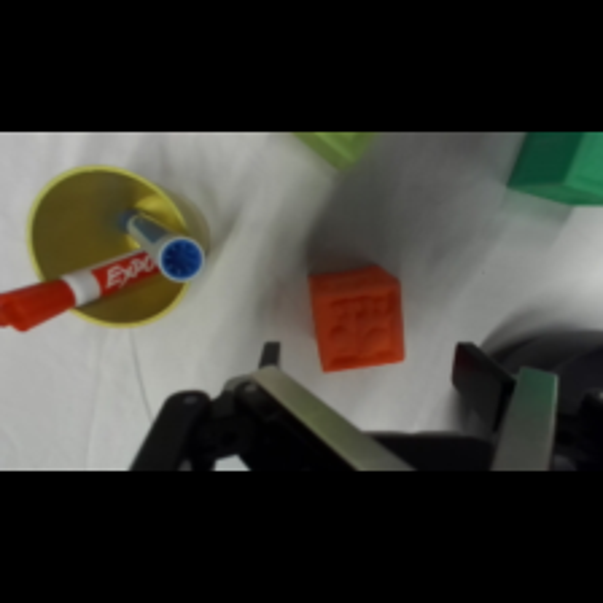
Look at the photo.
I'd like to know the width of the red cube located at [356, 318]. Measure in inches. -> 2.2 inches
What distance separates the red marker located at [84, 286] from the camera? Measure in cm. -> 16.3 centimeters
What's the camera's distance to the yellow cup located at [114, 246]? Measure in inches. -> 8.7 inches
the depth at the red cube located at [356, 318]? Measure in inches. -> 8.3 inches
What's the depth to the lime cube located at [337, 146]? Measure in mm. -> 178 millimeters
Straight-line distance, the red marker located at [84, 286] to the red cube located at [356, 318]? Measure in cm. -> 15.3 centimeters
